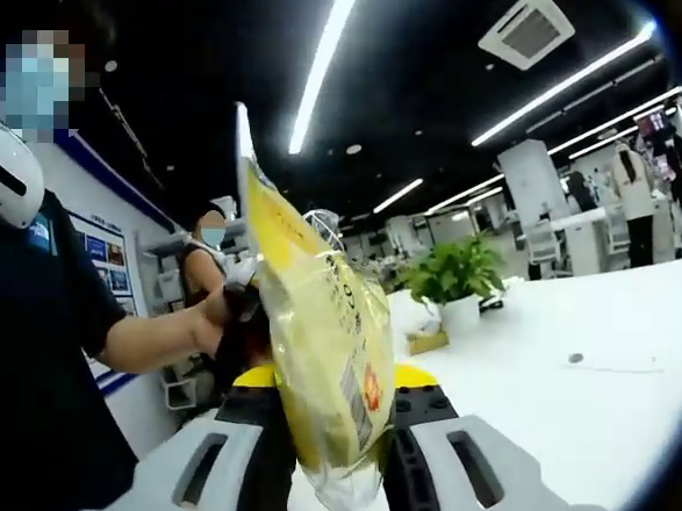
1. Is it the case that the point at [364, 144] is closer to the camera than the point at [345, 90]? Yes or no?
No
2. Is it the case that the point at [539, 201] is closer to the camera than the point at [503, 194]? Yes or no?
Yes
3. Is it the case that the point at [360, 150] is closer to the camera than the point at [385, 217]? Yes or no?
Yes
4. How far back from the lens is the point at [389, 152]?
3.80 meters
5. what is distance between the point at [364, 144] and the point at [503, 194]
3.41 meters
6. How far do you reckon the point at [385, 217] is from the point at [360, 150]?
1.99 meters
